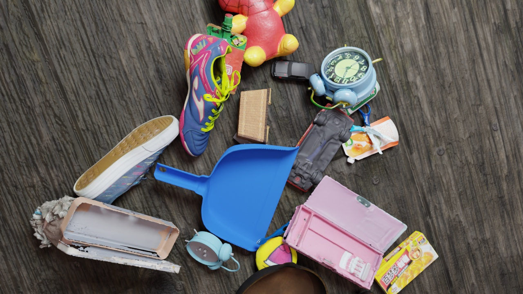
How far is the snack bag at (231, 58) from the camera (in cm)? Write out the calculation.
Opposite edges: (208, 23), (234, 75)
Actual size ≈ 11.2 cm
Apparent size = sqrt((234 - 208)^2 + (75 - 23)^2) = 58 px
Focal length ≈ 370 px
Depth = focal length * actual size / apparent size = 370 * 11.2 / 58 = 71.4 cm
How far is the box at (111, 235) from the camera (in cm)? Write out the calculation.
Opposite edges: (61, 223), (174, 243)
Actual size ≈ 21.3 cm
Apparent size = sqrt((174 - 61)^2 + (243 - 223)^2) = 115 px
Depth = focal length * actual size / apparent size = 370 * 21.3 / 115 = 68.5 cm
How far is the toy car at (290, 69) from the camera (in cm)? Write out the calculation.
Opposite edges: (271, 68), (314, 72)
Actual size ≈ 9.2 cm
Apparent size = sqrt((314 - 271)^2 + (72 - 68)^2) = 43 px
Depth = focal length * actual size / apparent size = 370 * 9.2 / 43 = 79.2 cm
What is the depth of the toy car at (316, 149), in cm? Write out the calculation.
Opposite edges: (342, 111), (293, 185)
Actual size ≈ 19.0 cm
Apparent size = sqrt((342 - 293)^2 + (185 - 111)^2) = 89 px
Depth = focal length * actual size / apparent size = 370 * 19.0 / 89 = 79.0 cm
